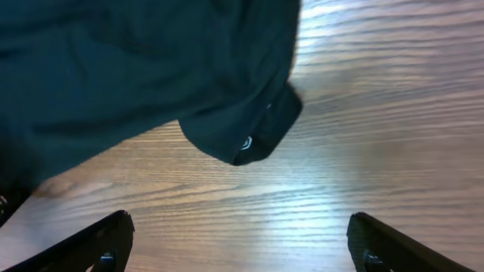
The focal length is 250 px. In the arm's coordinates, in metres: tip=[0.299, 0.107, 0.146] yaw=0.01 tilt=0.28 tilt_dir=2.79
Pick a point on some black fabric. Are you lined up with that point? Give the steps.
Black fabric: pixel (118, 66)
Spot straight below the gripper: (283, 121)
Offset right in the picture ≈ -0.182 m
Offset up in the picture ≈ 0.048 m
Picture right, in the arm's axes = (cos(yaw), sin(yaw)) = (cos(0.01), sin(0.01)) = (1.000, 0.010)
Picture up, in the arm's axes = (-sin(yaw), cos(yaw)) = (-0.010, 1.000)
Move = offset right × picture right + offset up × picture up = -0.182 × (1.000, 0.010) + 0.048 × (-0.010, 1.000) = (-0.182, 0.046) m
Target = tip + move = (0.299, 0.107) + (-0.182, 0.046) = (0.117, 0.153) m
Length of the move = √((-0.182)² + 0.046²) = 0.188 m
Lined up (within 0.02 m)? 0.188 ≥ 0.02, so no
